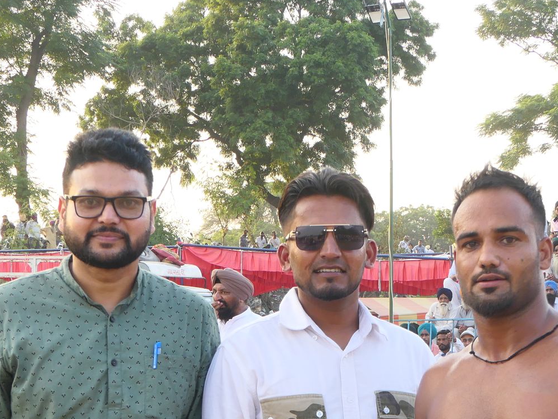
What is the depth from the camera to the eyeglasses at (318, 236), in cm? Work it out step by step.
Opposite edges: (286, 237), (368, 237)
Real size across the view: about 15.2 cm
Apparent size = 368 - 286 = 82 px
Focal length: about 1440 px
Depth = focal length * real size / apparent size = 1440 * 15.2 / 82 = 266.9 cm
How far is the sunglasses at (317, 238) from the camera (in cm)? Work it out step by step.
Opposite edges: (285, 237), (368, 237)
Real size across the view: about 15.3 cm
Apparent size = 368 - 285 = 83 px
Depth = focal length * real size / apparent size = 1440 * 15.3 / 83 = 265.4 cm
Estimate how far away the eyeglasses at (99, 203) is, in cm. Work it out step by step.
Opposite edges: (66, 197), (148, 199)
Real size across the view: about 14.7 cm
Apparent size = sqrt((148 - 66)^2 + (199 - 197)^2) = 82 px
Depth = focal length * real size / apparent size = 1440 * 14.7 / 82 = 258.1 cm
